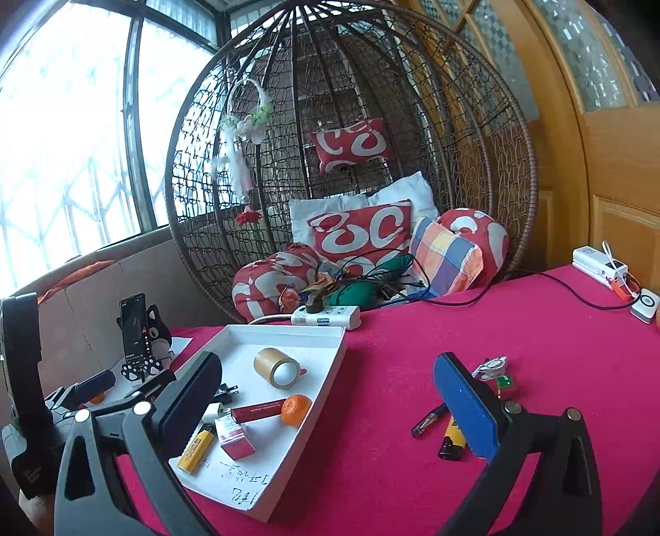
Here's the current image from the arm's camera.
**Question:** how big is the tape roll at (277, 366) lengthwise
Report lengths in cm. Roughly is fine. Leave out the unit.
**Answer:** 7

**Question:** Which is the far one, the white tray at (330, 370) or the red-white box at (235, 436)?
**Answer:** white tray

